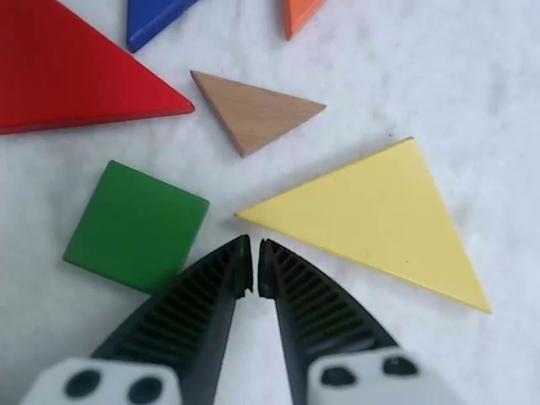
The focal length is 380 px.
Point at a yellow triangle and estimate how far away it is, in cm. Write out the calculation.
Pixel: (380, 219)
Opposite edges: (363, 264), (412, 137)
Size in the image = √((412 - 363)² + (264 - 137)²) = 136 px
Actual size ≈ 4.9 cm
Distance from the camera = focal length · actual size / size in the image = 380 · 4.9 / 136 = 13.7 cm
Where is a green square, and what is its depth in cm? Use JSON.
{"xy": [135, 226], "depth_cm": 12.1}
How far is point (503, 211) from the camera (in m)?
0.144
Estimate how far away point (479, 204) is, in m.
0.143
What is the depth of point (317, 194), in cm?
13.2
